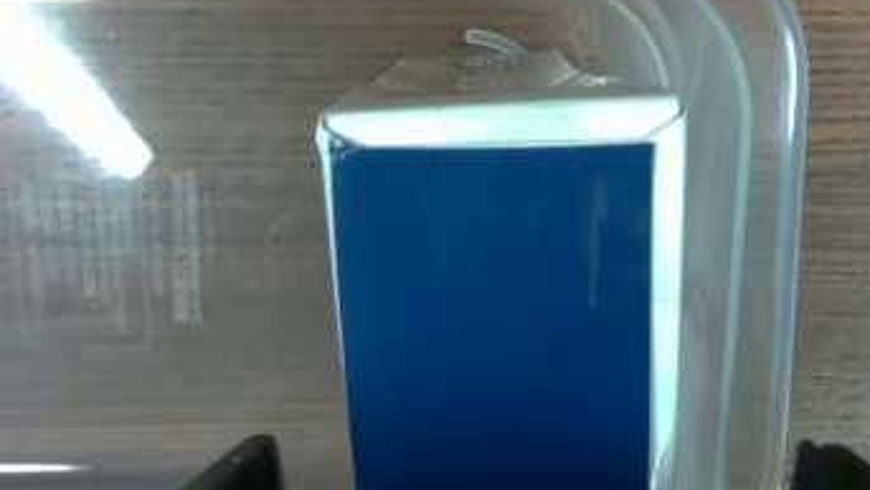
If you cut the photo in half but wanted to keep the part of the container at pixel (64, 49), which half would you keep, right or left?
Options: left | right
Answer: left
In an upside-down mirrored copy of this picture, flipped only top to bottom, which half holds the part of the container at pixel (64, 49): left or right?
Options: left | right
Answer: left
